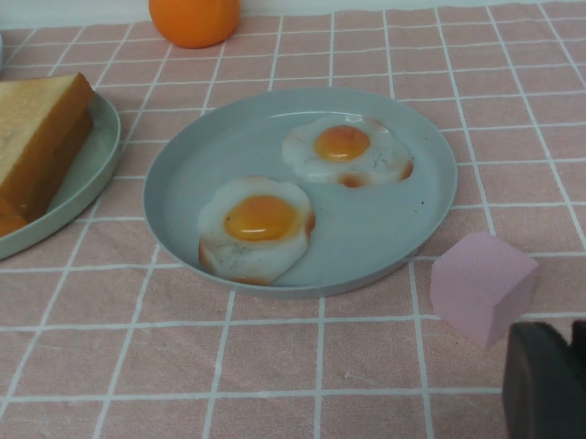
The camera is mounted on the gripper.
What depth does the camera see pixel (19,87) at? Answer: About 384 millimetres.
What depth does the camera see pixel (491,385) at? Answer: About 240 millimetres.
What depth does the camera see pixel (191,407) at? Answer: About 252 millimetres.
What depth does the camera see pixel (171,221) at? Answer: About 334 millimetres.
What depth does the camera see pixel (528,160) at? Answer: About 348 millimetres.
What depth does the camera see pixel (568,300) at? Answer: About 268 millimetres.
